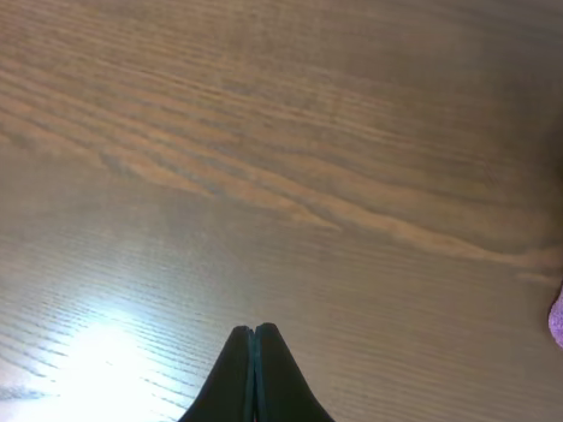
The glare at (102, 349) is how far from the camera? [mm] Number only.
302
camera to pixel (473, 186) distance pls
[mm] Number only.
322
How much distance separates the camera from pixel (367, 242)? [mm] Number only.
316
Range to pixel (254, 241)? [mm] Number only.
313
